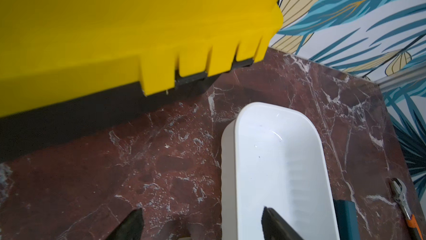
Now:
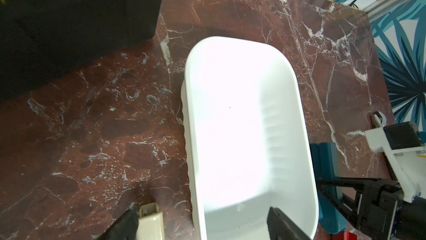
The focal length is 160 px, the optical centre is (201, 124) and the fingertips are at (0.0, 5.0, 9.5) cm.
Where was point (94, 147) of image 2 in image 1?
[149, 177]
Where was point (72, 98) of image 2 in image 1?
[140, 134]
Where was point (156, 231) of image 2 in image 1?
out of view
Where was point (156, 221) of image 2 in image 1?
out of view
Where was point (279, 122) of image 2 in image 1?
[301, 177]
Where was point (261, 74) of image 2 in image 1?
[288, 131]
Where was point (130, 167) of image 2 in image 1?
[174, 199]
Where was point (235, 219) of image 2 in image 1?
out of view
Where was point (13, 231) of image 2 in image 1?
out of view
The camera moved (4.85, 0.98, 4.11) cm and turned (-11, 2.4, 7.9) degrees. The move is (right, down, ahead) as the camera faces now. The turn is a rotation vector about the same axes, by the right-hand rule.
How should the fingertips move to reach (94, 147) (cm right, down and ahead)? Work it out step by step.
Same point in image 1: (149, 177)
Lens distortion: small
Without the rotation = (149, 177) rotated by (11, -2.4, -7.9) degrees = (150, 152)
Parallax in x = 150 - 94 = 56 px
Pixels from centre = 150 - 201 = -51 px
Depth = (focal length * move right - pixels from centre * move ahead) / parallax = (160 * 4.85 - (-51) * 4.11) / 56 = (776 - (-209.61)) / 56 = 985.61 / 56 = 17.6 cm
Right of the camera = (x - centre x) * depth / focal length = (94 - 201) * 17.6 / 160 = -11.8 cm
Down from the camera = (y - centre y) * depth / focal length = (147 - 124) * 17.6 / 160 = 2.5 cm
Offset = (right, down, depth) - fingertips = (-11.8, 2.5, 17.6) - (0.0, 5.0, 9.5) = (-11.8, -2.5, 8.1) cm
Between the fingers? no
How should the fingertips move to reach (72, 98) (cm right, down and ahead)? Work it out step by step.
Same point in image 1: (140, 134)
Lens distortion: small
Without the rotation = (140, 134) rotated by (11, -2.4, -7.9) degrees = (132, 112)
Parallax in x = 132 - 72 = 60 px
Pixels from centre = 132 - 201 = -69 px
Depth = (focal length * move right - pixels from centre * move ahead) / parallax = (160 * 4.85 - (-69) * 4.11) / 60 = (776 - (-283.59)) / 60 = 1059.59 / 60 = 17.7 cm
Right of the camera ≈ -14.3 cm
Down from the camera ≈ -2.7 cm
Offset = (right, down, depth) - fingertips = (-14.3, -2.7, 17.7) - (0.0, 5.0, 9.5) = (-14.3, -7.7, 8.2) cm
Between the fingers? no
